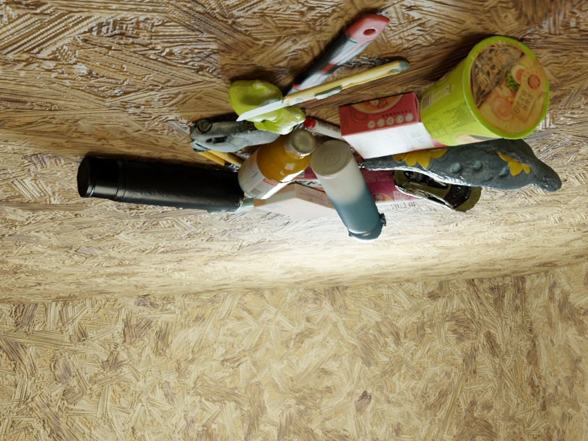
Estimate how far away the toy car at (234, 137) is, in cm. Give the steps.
Opposite edges: (189, 133), (278, 137)
True span across the view ≈ 11.5 cm
Apparent span = √((278 - 189)² + (137 - 133)²) = 89 px
Focal length ≈ 630 px
Depth = focal length × true span / apparent span = 630 × 11.5 / 89 = 81.4 cm
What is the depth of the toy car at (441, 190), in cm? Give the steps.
Opposite edges: (393, 177), (479, 198)
True span across the view ≈ 14.6 cm
Apparent span = √((479 - 393)² + (198 - 177)²) = 89 px
Depth = focal length × true span / apparent span = 630 × 14.6 / 89 = 103.3 cm
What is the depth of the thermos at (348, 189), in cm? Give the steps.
Opposite edges: (323, 142), (372, 239)
True span across the view ≈ 17.1 cm
Apparent span = √((372 - 323)² + (239 - 142)²) = 109 px
Depth = focal length × true span / apparent span = 630 × 17.1 / 109 = 98.8 cm
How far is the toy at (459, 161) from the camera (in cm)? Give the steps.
Opposite edges: (359, 165), (553, 170)
True span across the view ≈ 29.7 cm
Apparent span = √((553 - 359)² + (170 - 165)²) = 194 px
Depth = focal length × true span / apparent span = 630 × 29.7 / 194 = 96.4 cm
